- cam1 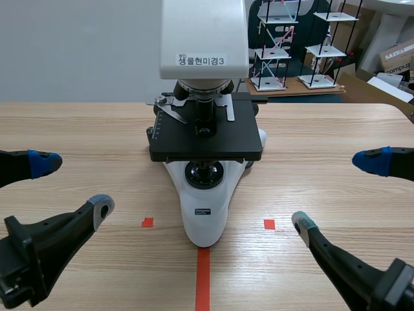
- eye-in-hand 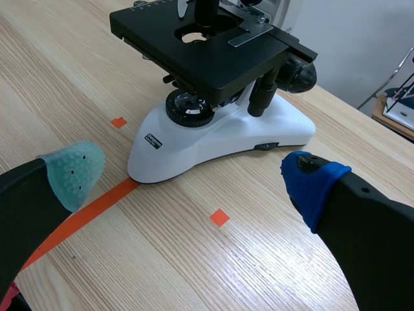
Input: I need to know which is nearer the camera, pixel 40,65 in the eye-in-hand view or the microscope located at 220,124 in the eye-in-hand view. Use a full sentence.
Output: Comparing how far pixel 40,65 in the eye-in-hand view and the microscope located at 220,124 in the eye-in-hand view are from the camera, the nearer is the microscope located at 220,124 in the eye-in-hand view.
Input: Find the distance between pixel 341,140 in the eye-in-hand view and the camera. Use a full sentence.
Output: The range from the camera to pixel 341,140 in the eye-in-hand view is 46.4 centimetres.
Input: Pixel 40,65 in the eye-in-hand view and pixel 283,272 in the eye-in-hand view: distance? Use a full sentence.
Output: The distance from pixel 40,65 in the eye-in-hand view to pixel 283,272 in the eye-in-hand view is 51.2 centimetres.
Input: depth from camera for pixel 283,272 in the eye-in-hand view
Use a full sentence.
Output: Pixel 283,272 in the eye-in-hand view lies at roughly 30.3 centimetres from the camera.
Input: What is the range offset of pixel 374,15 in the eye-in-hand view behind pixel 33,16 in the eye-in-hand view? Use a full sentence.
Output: From the viewpoint, pixel 374,15 in the eye-in-hand view is farther than pixel 33,16 in the eye-in-hand view by approximately 57.8 centimetres.
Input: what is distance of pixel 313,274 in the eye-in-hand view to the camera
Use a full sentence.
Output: The depth of pixel 313,274 in the eye-in-hand view is 30.7 centimetres.
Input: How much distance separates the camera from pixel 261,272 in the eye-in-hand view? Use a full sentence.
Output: The image puts pixel 261,272 in the eye-in-hand view at a depth of 29.8 centimetres.
